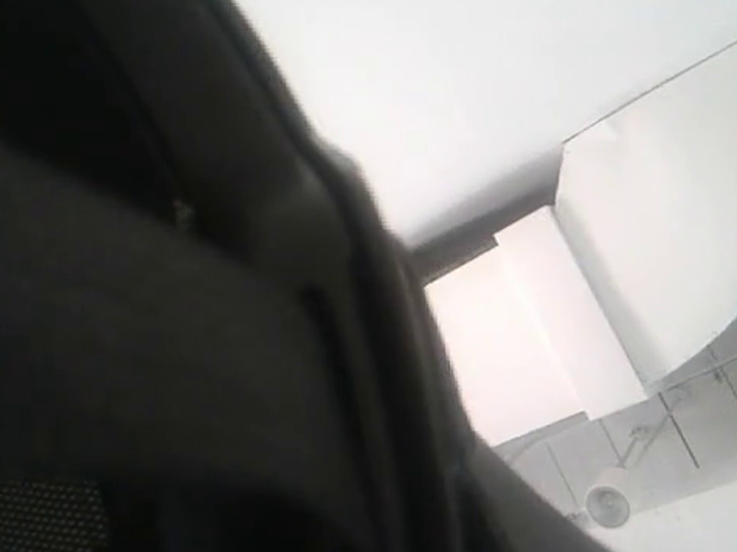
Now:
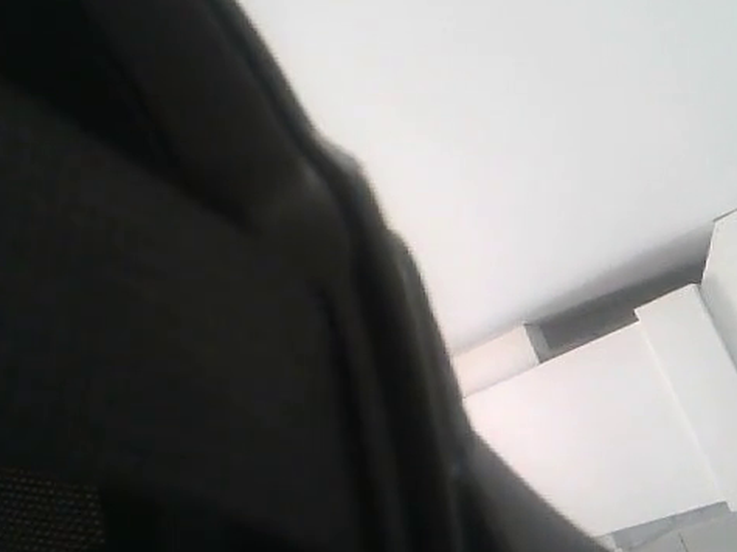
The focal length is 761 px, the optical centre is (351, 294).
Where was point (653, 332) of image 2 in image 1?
[513, 255]
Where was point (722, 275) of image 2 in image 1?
[573, 197]
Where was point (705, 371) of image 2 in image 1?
[562, 290]
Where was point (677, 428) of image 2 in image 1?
[538, 347]
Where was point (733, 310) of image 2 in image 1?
[585, 230]
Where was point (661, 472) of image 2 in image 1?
[526, 389]
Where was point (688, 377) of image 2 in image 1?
[546, 297]
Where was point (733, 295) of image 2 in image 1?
[584, 215]
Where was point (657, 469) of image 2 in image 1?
[522, 387]
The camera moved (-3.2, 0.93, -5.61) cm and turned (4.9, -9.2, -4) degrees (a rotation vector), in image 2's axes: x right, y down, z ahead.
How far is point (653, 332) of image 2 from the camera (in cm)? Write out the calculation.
Match in image 1: (513, 255)
Lens distortion: small
Corrected for the turn = (513, 255) rotated by (-4.9, 9.2, 4) degrees = (647, 336)
Shift in x = 647 − 653 = -6 px, too small to triangulate
Depth ≈ 178.0 cm
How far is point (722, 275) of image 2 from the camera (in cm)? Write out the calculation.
Match in image 1: (573, 197)
Lens distortion: small
Corrected for the turn = (573, 197) rotated by (-4.9, 9.2, 4) degrees = (716, 280)
Shift in x = 716 − 722 = -6 px, too small to triangulate
Depth ≈ 171.5 cm
